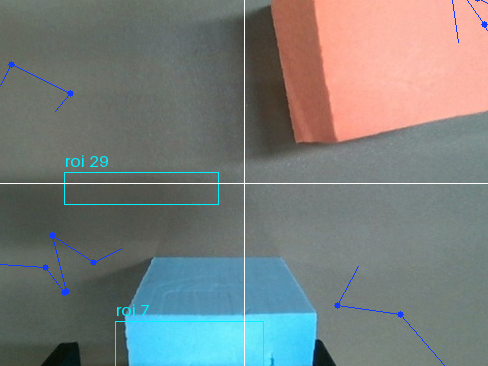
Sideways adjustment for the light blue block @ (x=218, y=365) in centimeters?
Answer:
right: 1.1 cm
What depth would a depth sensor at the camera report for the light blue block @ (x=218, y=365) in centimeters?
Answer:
12.4 cm
